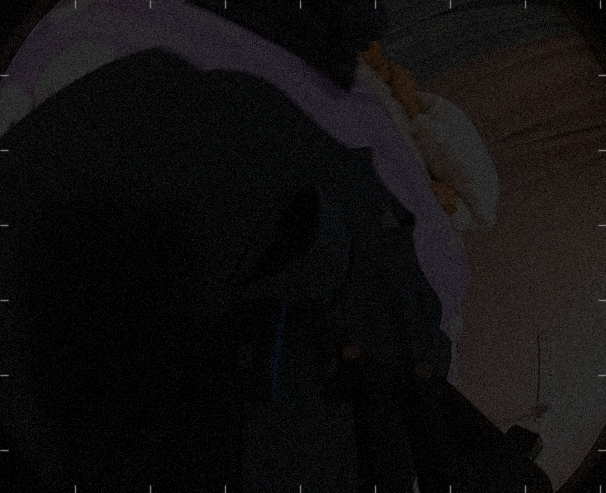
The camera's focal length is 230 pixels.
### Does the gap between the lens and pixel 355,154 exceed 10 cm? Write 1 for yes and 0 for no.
1

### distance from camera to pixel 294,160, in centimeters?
19.6 cm

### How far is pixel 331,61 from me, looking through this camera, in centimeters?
25.1 cm

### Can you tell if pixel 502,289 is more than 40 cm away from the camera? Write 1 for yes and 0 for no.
1

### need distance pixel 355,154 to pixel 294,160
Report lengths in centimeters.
12.2 cm

